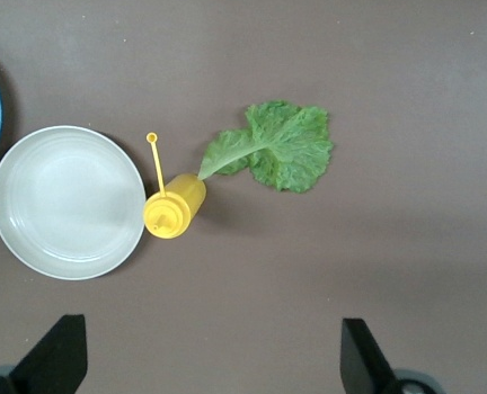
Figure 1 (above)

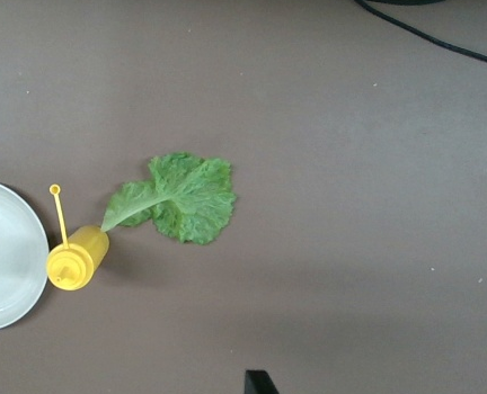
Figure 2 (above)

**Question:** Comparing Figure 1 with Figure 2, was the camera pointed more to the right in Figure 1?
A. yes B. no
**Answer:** B.

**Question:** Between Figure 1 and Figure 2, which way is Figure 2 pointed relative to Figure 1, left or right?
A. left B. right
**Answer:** B.

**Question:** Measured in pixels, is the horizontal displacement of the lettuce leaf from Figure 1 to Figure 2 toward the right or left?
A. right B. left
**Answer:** B.

